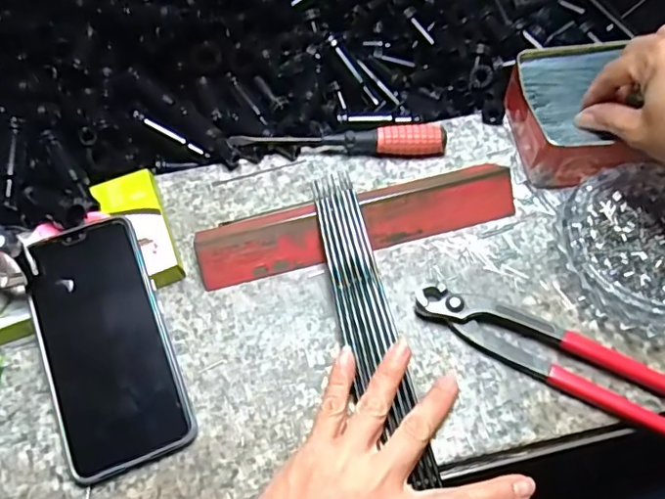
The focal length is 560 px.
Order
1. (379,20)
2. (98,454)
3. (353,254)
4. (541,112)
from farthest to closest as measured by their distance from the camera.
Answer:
(379,20)
(541,112)
(353,254)
(98,454)

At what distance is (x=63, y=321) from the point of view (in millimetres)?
358

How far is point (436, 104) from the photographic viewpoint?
49.3cm

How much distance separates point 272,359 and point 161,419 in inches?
3.01

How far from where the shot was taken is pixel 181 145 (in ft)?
1.47

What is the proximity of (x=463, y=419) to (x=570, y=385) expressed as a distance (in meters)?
0.07

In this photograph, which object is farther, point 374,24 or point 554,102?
point 374,24

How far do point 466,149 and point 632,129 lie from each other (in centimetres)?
12.6

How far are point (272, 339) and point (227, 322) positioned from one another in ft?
0.11

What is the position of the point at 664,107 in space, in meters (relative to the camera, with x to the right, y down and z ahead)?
(0.200, -0.086, 0.338)

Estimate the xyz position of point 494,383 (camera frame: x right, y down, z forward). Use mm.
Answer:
(102, 85, 356)

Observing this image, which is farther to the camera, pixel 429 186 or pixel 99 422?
pixel 429 186

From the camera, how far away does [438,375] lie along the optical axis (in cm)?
36.0

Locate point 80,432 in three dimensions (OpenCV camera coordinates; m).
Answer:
(-0.151, 0.110, 0.337)

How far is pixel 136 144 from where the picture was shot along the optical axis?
45.1 cm

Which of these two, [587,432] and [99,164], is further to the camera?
[99,164]

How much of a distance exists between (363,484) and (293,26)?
1.216 ft

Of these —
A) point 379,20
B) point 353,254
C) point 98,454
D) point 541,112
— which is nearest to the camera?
point 98,454

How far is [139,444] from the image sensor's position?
336mm

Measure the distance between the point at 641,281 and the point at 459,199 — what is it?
0.435 feet

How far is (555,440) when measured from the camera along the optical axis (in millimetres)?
349

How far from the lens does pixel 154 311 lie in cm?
36.2

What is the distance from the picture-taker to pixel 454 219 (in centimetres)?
41.2
